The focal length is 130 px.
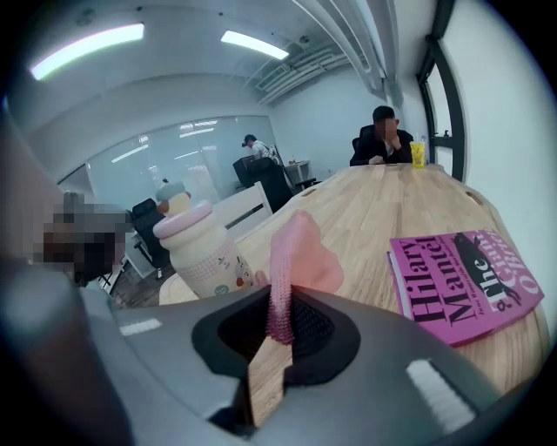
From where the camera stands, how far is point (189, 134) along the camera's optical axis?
6.805ft

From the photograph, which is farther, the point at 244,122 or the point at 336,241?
the point at 244,122

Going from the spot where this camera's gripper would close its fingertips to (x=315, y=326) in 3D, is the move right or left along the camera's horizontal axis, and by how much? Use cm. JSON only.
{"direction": "right", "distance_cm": 2.6}

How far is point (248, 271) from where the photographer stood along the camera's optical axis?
6.07 inches

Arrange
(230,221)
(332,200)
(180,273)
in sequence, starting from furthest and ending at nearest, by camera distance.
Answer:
(230,221) → (332,200) → (180,273)

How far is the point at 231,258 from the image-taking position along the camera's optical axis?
13.1cm

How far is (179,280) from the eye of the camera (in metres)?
0.283

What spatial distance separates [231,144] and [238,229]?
120.07 inches

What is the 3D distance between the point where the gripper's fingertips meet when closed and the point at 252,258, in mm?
201

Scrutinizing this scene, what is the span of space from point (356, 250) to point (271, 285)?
0.196 metres

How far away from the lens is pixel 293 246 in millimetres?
109

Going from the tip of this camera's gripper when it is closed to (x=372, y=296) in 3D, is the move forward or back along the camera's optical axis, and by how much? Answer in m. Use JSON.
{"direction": "forward", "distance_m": 0.032}

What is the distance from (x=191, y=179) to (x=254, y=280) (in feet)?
9.505

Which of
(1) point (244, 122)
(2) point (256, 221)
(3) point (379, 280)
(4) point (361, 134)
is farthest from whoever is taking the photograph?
(1) point (244, 122)

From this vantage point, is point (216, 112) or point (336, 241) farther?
point (216, 112)

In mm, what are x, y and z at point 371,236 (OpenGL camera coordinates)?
(186, -34, -239)

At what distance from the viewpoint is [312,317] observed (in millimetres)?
63

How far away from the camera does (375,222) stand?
0.273m

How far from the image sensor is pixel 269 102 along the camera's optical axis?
308.3 centimetres

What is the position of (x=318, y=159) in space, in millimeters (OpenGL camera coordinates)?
(1013, 1664, -3345)

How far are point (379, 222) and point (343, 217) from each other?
9.7 cm

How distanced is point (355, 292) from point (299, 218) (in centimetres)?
13.7

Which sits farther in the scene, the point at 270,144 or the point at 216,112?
the point at 270,144

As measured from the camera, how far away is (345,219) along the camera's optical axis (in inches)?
12.90

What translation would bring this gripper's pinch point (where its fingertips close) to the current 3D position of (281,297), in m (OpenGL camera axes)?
(0.007, -0.002, 0.021)

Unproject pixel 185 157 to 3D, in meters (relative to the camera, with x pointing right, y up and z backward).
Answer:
(-1.909, 1.259, -2.122)

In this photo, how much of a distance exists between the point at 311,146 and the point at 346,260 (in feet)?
12.408
